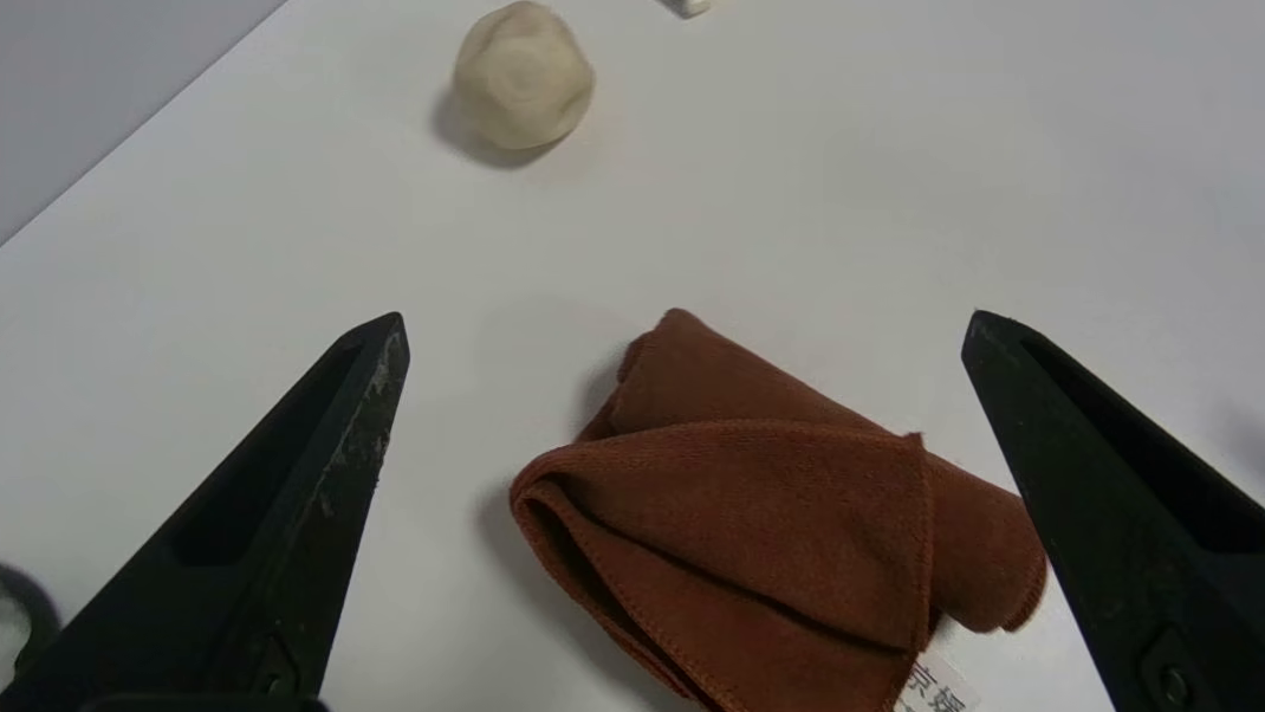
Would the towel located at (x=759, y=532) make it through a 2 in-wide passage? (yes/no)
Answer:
No.
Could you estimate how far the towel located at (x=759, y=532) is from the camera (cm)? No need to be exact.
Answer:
26
